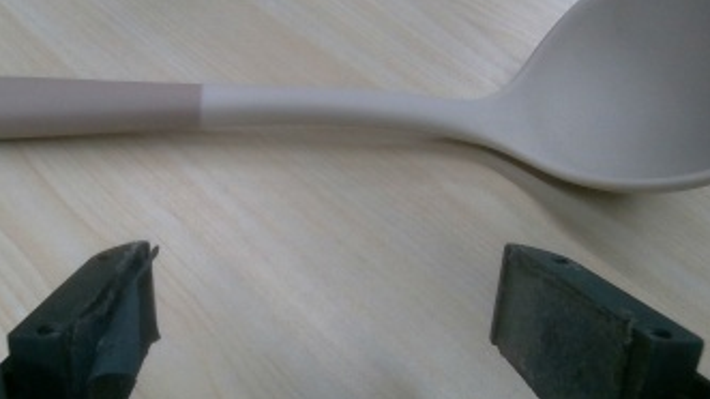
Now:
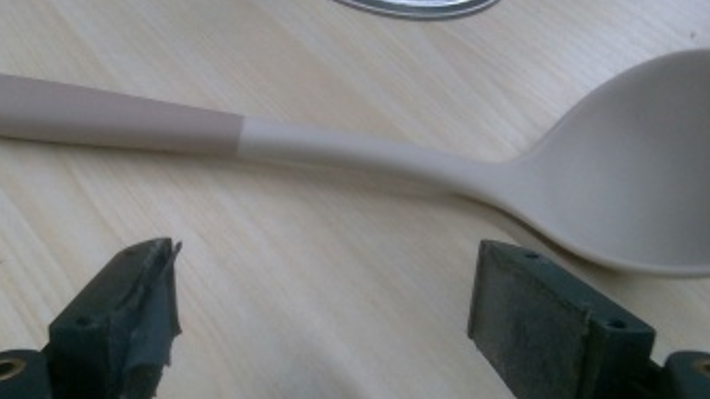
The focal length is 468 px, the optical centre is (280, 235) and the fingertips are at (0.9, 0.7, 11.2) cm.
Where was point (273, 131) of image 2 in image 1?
[235, 96]
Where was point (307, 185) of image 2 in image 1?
[280, 148]
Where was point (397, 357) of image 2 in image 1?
[392, 311]
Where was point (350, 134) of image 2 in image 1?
[317, 88]
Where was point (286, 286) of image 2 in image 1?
[267, 253]
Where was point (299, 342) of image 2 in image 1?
[287, 308]
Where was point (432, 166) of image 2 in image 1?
[407, 111]
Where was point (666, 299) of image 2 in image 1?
[672, 216]
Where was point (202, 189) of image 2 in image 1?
[171, 167]
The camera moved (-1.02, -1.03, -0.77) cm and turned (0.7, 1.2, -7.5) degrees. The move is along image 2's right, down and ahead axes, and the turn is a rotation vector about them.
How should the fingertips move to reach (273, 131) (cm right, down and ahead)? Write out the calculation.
Match in image 1: (235, 96)
Lens distortion: small
Without the rotation = (235, 96) rotated by (-0.7, -1.2, 7.5) degrees = (243, 97)
Parallax in y = 97 - 131 = -34 px
Pixels from centre = 97 - 235 = -138 px
Depth = (focal length * move down - pixels from centre * move ahead) / parallax = (468 * (-1.03) - (-138) * (-0.77)) / (-34) = (-482.04 - 106.26) / (-34) = -588.3 / (-34) = 17.3 cm
Right of the camera = (x - centre x) * depth / focal length = (273 - 280) * 17.3 / 468 = -0.3 cm
Down from the camera = (y - centre y) * depth / focal length = (131 - 235) * 17.3 / 468 = -3.8 cm
From the fingertips = (right, down, depth) - fingertips = (-0.3, -3.8, 17.3) - (0.9, 0.7, 11.2) = (-1.2, -4.5, 6.1) cm
Would the fingertips close on that exact spot? no
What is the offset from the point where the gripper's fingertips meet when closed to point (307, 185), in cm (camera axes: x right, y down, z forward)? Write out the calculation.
Match in image 1: (280, 148)
Lens distortion: small
Without the rotation = (280, 148) rotated by (-0.7, -1.2, 7.5) degrees = (281, 154)
Parallax in y = 154 - 185 = -31 px
Pixels from centre = 154 - 235 = -81 px
Depth = (focal length * move down - pixels from centre * move ahead) / parallax = (468 * (-1.03) - (-81) * (-0.77)) / (-31) = (-482.04 - 62.37) / (-31) = -544.41 / (-31) = 17.6 cm
Right of the camera = (x - centre x) * depth / focal length = (307 - 280) * 17.6 / 468 = 1.0 cm
Down from the camera = (y - centre y) * depth / focal length = (185 - 235) * 17.6 / 468 = -1.9 cm
From the fingertips = (right, down, depth) - fingertips = (1.0, -1.9, 17.6) - (0.9, 0.7, 11.2) = (0.1, -2.6, 6.4) cm
Would the fingertips close on that exact spot? no
